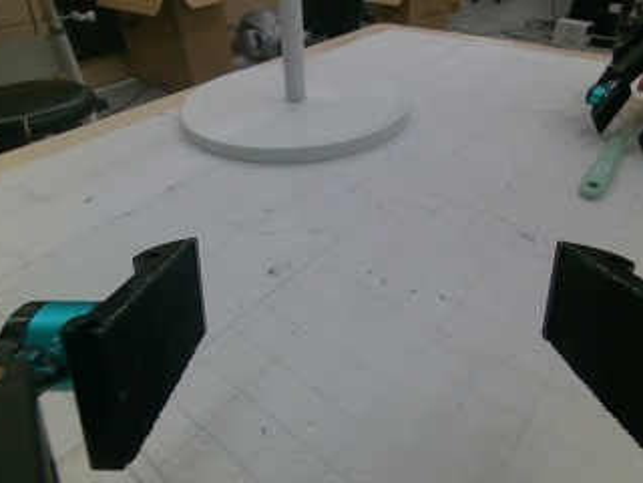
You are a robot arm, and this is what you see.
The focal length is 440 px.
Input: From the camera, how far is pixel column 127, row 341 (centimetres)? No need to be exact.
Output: approx. 7 centimetres
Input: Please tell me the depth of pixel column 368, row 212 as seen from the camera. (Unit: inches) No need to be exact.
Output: approx. 11 inches
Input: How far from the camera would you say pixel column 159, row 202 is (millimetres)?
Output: approx. 296 millimetres
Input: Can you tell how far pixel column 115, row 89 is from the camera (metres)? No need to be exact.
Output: approx. 2.38 metres
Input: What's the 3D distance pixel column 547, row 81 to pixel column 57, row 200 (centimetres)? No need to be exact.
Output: approx. 47 centimetres
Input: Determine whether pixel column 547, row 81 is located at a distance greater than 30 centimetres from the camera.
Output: yes
